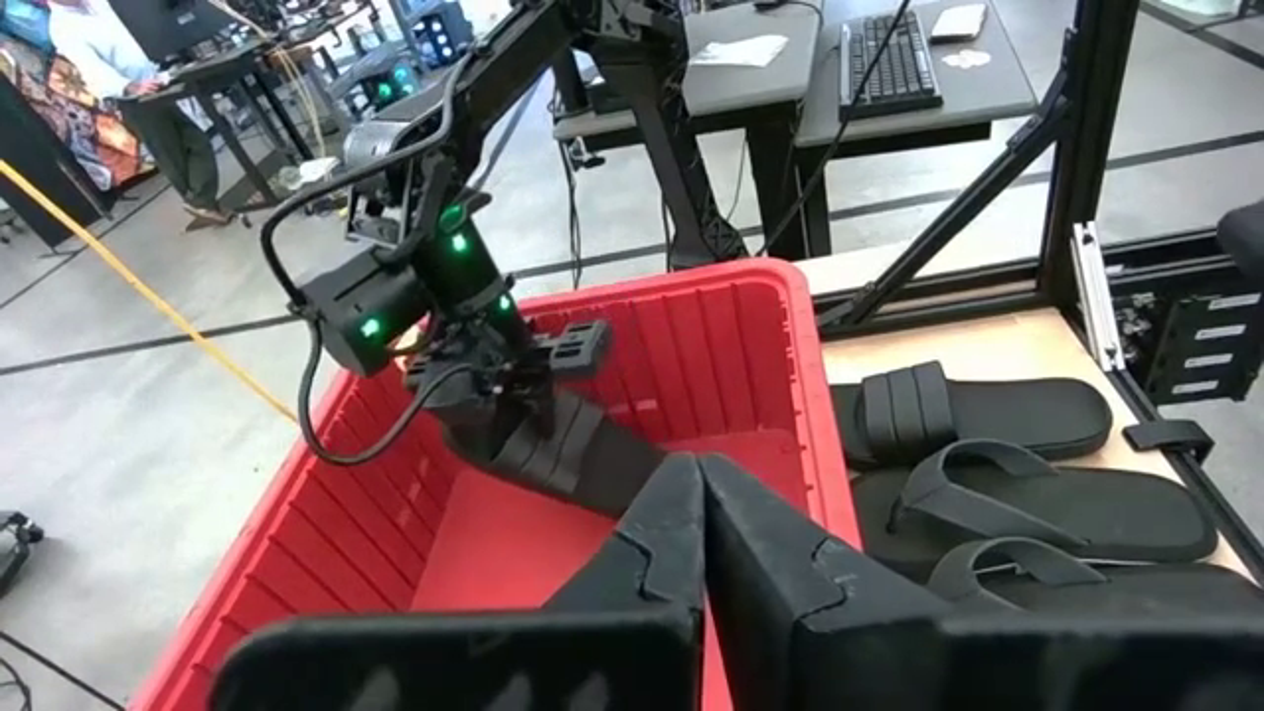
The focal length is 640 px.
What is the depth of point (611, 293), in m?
0.603
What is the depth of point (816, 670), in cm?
5.5
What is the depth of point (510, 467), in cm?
47.2
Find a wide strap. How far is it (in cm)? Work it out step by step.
Location: (911, 427)
Edge pixels: (866, 425), (950, 405)
Size in pixels = sqrt((950 - 866)**2 + (425 - 405)**2) = 86 px
Actual size ~ 7.7 cm
Distance from the camera = focal length * actual size / size in pixels = 640 * 7.7 / 86 = 57.3 cm
